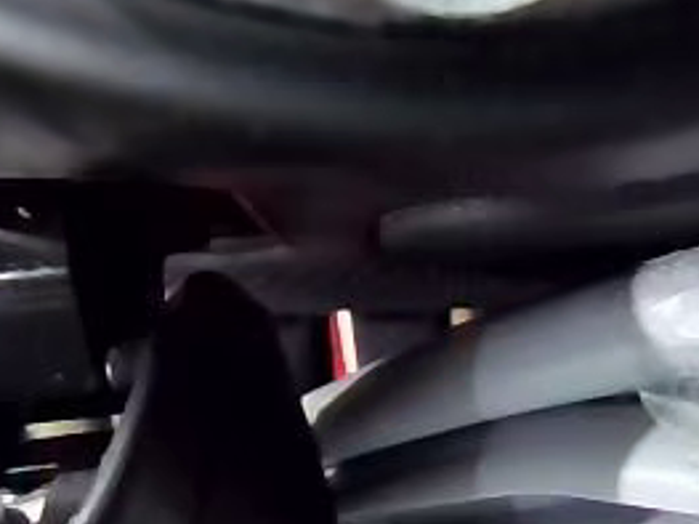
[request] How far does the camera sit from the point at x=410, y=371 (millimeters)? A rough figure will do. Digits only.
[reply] 82
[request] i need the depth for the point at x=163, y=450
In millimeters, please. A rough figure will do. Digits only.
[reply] 59
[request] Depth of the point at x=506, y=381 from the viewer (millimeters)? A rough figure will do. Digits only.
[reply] 74
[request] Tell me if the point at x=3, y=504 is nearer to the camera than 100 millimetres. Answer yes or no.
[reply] Yes
